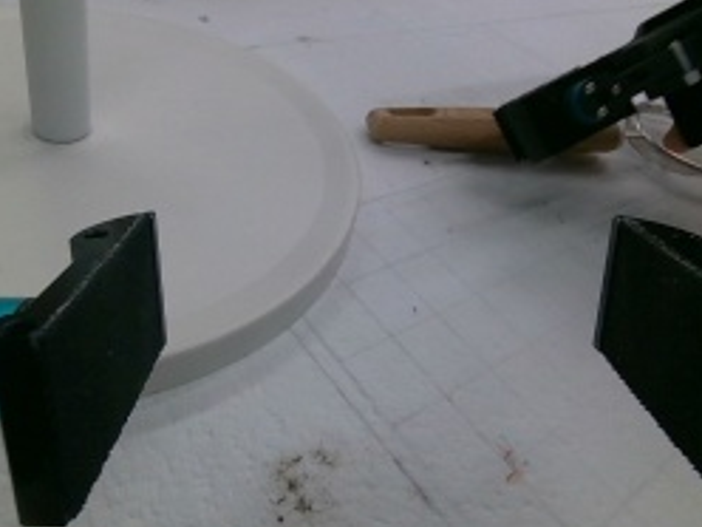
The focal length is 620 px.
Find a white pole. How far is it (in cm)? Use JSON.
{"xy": [66, 46], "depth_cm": 18.9}
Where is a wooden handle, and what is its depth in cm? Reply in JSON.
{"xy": [437, 128], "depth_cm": 26.7}
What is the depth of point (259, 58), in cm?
28.7
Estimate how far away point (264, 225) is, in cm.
19.7
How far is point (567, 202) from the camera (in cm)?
26.4
